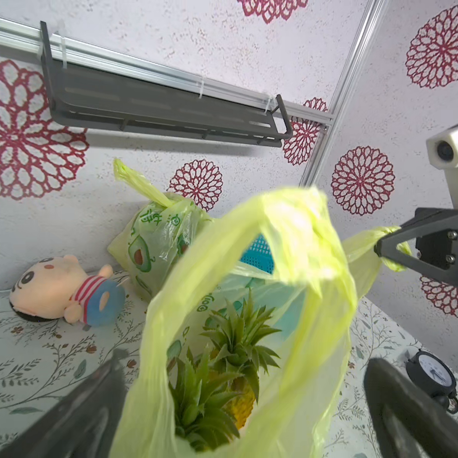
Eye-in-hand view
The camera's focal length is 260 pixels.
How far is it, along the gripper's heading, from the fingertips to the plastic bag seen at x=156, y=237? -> roughly 12.3 in
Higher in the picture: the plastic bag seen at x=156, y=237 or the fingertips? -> the plastic bag seen at x=156, y=237
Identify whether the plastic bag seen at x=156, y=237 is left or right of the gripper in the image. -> left
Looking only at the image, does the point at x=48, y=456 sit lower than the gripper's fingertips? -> yes
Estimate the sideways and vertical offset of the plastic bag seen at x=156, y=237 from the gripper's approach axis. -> left 6.3 in, down 4.7 in
